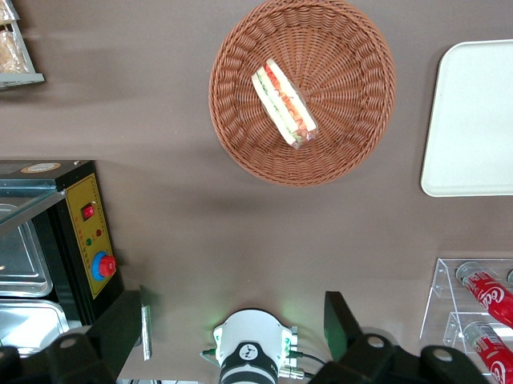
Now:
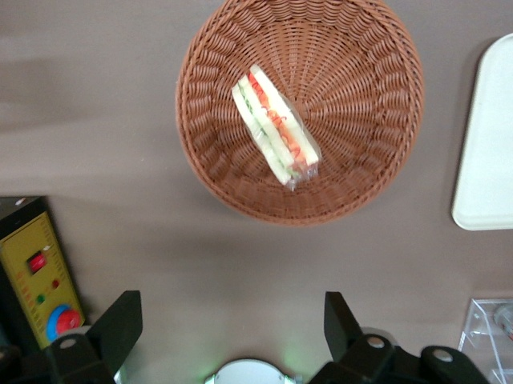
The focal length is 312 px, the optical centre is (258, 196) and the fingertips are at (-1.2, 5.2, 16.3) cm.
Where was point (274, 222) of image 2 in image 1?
[279, 182]
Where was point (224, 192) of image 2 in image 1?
[242, 157]
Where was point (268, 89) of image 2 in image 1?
[280, 76]
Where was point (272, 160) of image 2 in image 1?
[282, 127]
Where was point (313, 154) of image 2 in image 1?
[312, 123]
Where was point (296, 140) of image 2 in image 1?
[300, 113]
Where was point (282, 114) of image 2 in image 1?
[290, 95]
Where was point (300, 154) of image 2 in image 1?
[302, 123]
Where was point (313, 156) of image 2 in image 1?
[312, 125]
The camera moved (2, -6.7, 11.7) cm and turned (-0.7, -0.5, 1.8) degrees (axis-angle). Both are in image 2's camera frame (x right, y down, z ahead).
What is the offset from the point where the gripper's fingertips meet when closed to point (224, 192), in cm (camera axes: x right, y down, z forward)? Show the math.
Same point in image 1: (242, 157)
Lens distortion: small
Corrected for the turn = (242, 157) rotated by (0.7, 0.5, -1.8) degrees = (243, 154)
Parallax in y = 154 - 192 = -38 px
Pixels from centre = 154 - 196 = -42 px
Depth = (focal length × move down - pixels from centre × move ahead) / parallax = (312 × (-6.7) - (-42) × 11.7) / (-38) = (-2090.4 - (-491.4)) / (-38) = -1599 / (-38) = 42.1 cm
Right of the camera = (x - centre x) × depth / focal length = (224 - 258) × 42.1 / 312 = -4.6 cm
Down from the camera = (y - centre y) × depth / focal length = (192 - 196) × 42.1 / 312 = -0.5 cm
Offset = (right, down, depth) - fingertips = (-4.6, -0.5, 42.1) - (-1.2, 5.2, 16.3) = (-3.4, -5.7, 25.8) cm
If I closed now, would that point be between the fingertips? no
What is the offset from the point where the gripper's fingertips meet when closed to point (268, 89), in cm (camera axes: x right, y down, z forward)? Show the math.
Same point in image 1: (280, 76)
Lens distortion: small
Corrected for the turn = (280, 76) rotated by (0.7, 0.5, -1.8) degrees = (279, 71)
Parallax in y = 71 - 89 = -18 px
Pixels from centre = 71 - 196 = -125 px
Depth = (focal length × move down - pixels from centre × move ahead) / parallax = (312 × (-6.7) - (-125) × 11.7) / (-18) = (-2090.4 - (-1462.5)) / (-18) = -627.9 / (-18) = 34.9 cm
Right of the camera = (x - centre x) × depth / focal length = (268 - 258) × 34.9 / 312 = 1.1 cm
Down from the camera = (y - centre y) × depth / focal length = (89 - 196) × 34.9 / 312 = -12.0 cm
Offset = (right, down, depth) - fingertips = (1.1, -12.0, 34.9) - (-1.2, 5.2, 16.3) = (2.3, -17.2, 18.6) cm
If I closed now, would that point be between the fingertips? no
